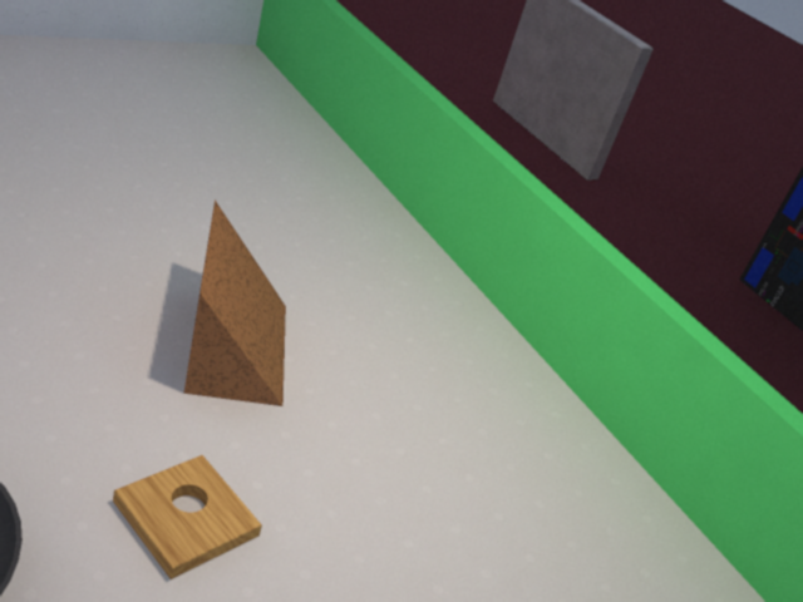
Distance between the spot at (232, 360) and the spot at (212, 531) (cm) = 13
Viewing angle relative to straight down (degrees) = 56
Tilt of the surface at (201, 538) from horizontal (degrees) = 0
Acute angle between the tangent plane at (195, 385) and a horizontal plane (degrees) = 90
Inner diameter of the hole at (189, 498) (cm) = 2
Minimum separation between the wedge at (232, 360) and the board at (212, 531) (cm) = 7
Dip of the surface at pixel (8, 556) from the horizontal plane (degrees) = 53
